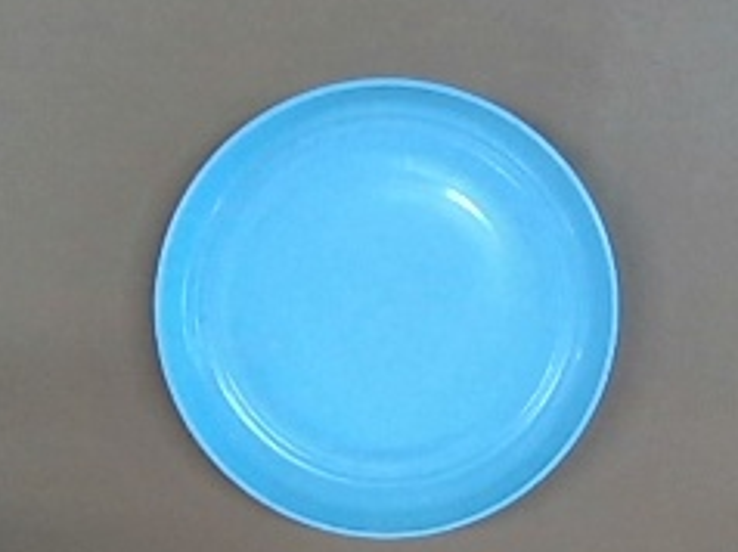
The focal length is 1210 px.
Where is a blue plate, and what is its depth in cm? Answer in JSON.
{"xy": [386, 305], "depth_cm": 53.5}
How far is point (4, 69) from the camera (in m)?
0.520
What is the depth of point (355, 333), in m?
0.537
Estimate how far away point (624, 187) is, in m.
0.531
